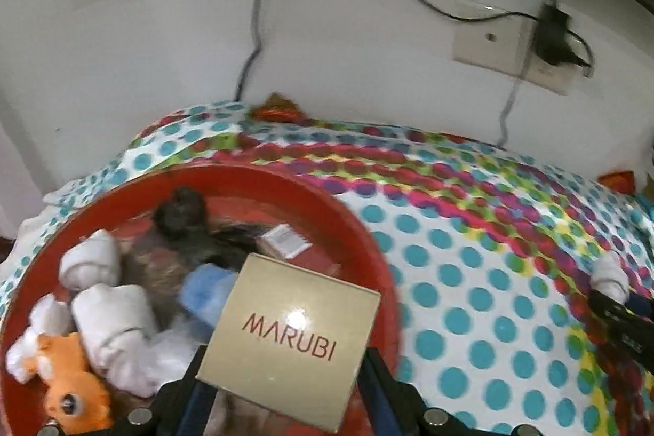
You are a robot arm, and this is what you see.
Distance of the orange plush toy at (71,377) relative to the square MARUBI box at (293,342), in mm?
roughly 175mm

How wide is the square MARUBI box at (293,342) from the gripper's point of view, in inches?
roughly 1.7in

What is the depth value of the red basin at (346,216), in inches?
roughly 9.9in

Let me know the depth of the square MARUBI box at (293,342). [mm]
roughly 90mm

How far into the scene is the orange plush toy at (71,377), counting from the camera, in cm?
roughly 17.4cm

